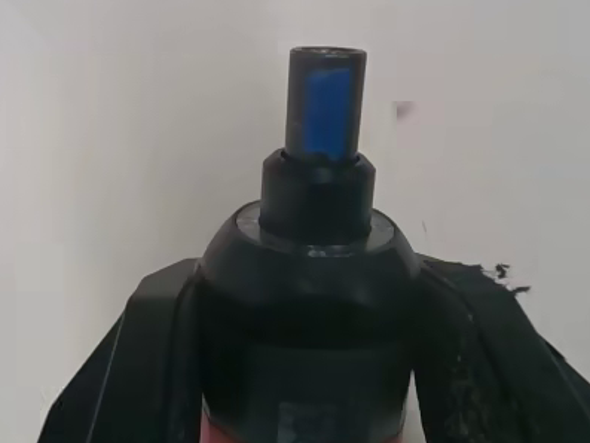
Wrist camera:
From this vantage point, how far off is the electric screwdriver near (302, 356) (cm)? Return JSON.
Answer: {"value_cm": 8}
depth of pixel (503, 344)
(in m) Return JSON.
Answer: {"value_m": 0.07}
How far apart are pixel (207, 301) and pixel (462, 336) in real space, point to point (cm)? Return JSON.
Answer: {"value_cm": 3}
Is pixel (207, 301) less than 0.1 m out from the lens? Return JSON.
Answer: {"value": true}
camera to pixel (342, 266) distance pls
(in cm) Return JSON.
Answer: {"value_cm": 8}
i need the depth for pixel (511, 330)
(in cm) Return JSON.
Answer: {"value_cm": 7}
